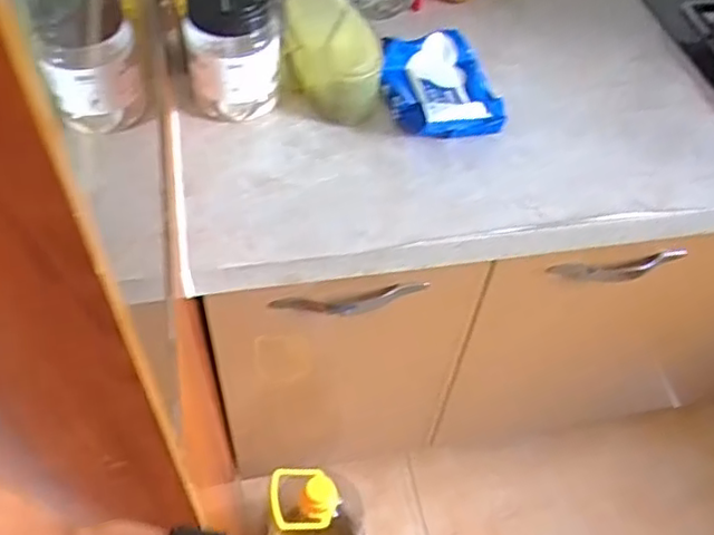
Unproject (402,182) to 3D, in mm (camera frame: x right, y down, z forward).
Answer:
(55, -103, 839)

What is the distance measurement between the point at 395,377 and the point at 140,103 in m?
0.69

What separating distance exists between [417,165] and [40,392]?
57.7 centimetres

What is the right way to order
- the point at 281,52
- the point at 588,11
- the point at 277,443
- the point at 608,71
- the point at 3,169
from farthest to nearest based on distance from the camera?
the point at 277,443, the point at 588,11, the point at 608,71, the point at 281,52, the point at 3,169

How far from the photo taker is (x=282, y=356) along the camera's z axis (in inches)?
47.56

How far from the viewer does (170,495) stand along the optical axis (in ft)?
1.64

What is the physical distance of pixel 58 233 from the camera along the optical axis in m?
0.28

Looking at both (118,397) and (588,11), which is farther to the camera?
(588,11)

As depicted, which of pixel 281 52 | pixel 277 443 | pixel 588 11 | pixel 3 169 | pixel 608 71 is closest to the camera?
pixel 3 169

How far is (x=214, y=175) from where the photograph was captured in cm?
81.8

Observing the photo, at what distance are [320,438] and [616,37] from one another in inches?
32.98

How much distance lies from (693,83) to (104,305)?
3.087 ft

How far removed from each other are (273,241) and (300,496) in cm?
45.2

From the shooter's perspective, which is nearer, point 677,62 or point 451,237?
point 451,237

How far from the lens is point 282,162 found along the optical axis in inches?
32.88

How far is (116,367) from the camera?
1.198 ft

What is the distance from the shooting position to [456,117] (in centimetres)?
85.4

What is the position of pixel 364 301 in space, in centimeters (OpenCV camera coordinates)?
(1.0, 4.5, 92.1)

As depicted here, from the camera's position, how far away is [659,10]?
3.878ft

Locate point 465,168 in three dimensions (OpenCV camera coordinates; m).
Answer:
(0.134, -0.122, 0.854)

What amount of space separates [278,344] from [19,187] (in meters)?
0.95

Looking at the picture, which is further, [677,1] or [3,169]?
[677,1]

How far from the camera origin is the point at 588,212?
836 mm
